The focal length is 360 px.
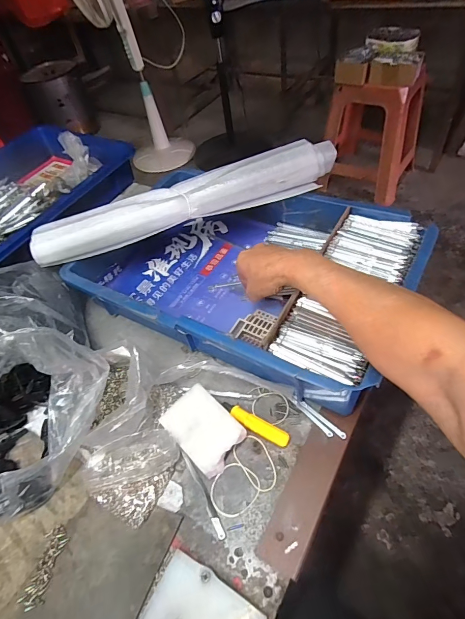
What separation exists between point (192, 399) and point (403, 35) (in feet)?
4.873

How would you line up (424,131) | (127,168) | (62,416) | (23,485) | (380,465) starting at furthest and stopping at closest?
(424,131)
(380,465)
(127,168)
(62,416)
(23,485)

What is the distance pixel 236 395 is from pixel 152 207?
10.56 inches

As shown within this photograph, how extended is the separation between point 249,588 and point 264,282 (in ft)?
0.949

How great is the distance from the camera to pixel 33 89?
71.59 inches

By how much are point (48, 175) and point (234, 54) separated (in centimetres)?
188.8

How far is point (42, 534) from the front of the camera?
359 mm

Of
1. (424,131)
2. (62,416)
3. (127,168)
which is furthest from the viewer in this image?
(424,131)

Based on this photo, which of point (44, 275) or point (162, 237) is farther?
point (162, 237)

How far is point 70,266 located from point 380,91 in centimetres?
129.2

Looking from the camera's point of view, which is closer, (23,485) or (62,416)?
(23,485)

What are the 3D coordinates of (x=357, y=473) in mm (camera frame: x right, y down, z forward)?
(315, 416, 915)

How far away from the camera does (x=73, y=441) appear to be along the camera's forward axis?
367 mm

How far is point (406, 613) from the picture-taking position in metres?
0.735

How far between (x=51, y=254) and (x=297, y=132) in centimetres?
168.3

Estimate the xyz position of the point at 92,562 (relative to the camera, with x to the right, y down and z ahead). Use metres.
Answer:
(-0.131, 0.238, 0.340)

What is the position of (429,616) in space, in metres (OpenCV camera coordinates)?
(0.394, 0.613, 0.724)

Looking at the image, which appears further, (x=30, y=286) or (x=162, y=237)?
(x=162, y=237)

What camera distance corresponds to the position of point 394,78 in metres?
1.232

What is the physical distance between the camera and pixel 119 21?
1460 millimetres

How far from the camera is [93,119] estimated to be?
7.096ft

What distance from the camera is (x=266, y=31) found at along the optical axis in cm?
192.7

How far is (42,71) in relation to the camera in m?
1.830
